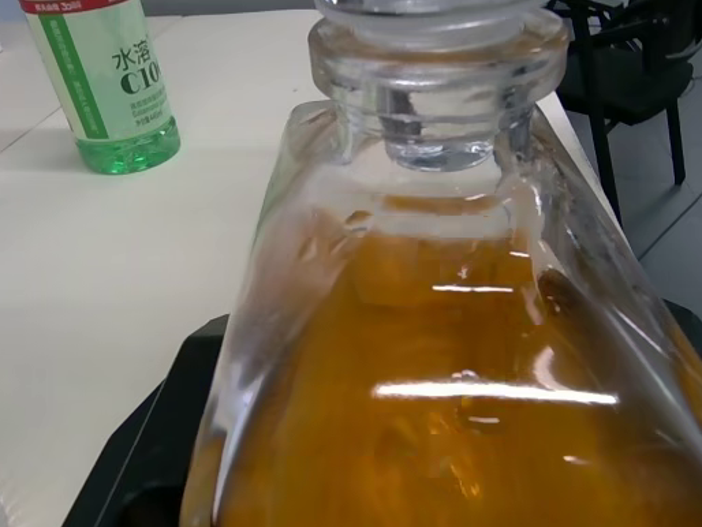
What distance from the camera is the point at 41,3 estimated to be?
286 millimetres

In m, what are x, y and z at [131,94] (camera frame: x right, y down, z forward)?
(-0.127, -0.098, 0.317)

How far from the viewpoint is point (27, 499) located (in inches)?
7.02

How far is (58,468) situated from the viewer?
0.18 metres

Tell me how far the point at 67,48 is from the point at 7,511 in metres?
0.23

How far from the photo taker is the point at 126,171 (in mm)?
339

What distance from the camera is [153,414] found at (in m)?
0.07

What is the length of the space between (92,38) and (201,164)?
90 mm

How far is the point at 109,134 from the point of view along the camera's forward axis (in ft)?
1.06

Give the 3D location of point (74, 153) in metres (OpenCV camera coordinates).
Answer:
(-0.185, -0.074, 0.368)

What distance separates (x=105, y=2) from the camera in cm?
28.9

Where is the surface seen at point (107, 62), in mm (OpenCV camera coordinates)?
(-135, -111, 302)

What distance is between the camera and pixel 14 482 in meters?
0.18

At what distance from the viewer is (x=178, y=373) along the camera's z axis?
0.07 metres
